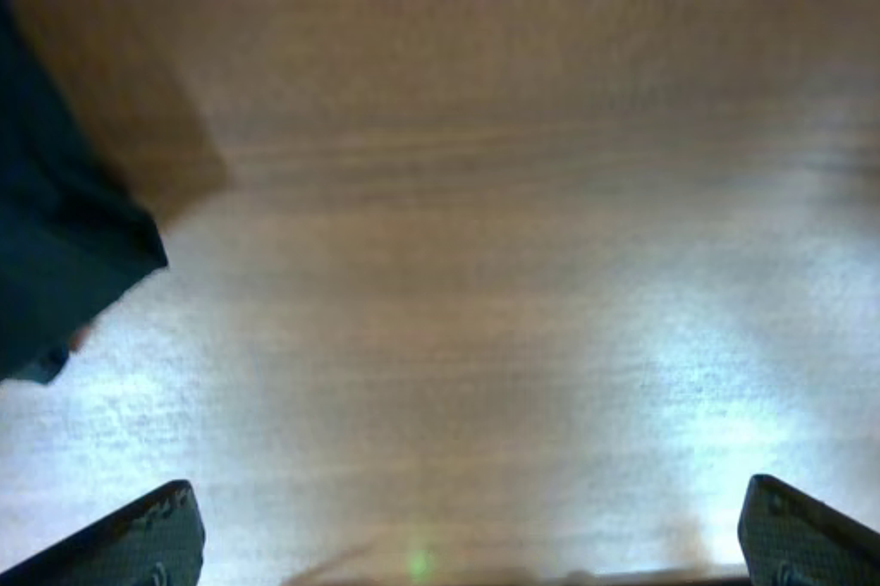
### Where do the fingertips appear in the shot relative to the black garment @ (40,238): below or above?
Below

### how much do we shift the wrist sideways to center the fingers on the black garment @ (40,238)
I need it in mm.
Left 158 millimetres

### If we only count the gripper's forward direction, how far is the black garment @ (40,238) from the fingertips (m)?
0.120 metres

